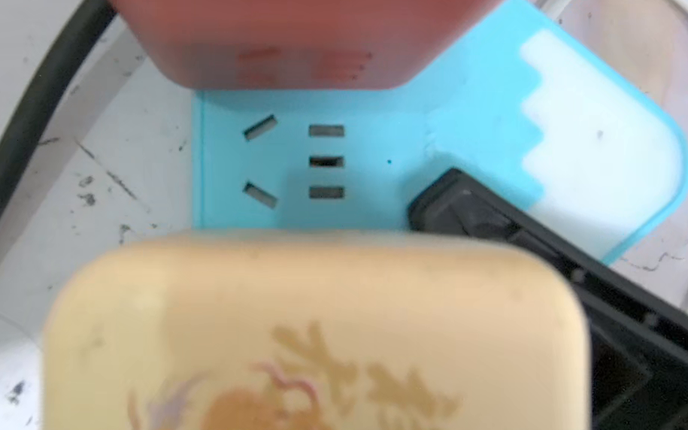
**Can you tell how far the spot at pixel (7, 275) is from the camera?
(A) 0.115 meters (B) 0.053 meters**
(A) 0.115 meters

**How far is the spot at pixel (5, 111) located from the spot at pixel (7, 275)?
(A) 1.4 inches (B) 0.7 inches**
(A) 1.4 inches

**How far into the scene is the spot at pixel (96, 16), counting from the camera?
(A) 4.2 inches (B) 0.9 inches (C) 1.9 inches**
(A) 4.2 inches

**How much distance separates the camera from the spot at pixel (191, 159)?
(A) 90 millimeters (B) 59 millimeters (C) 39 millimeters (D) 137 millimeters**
(D) 137 millimeters

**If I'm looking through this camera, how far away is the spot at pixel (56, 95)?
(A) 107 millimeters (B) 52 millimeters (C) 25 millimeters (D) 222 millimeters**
(A) 107 millimeters

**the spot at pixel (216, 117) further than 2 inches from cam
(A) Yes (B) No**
(A) Yes

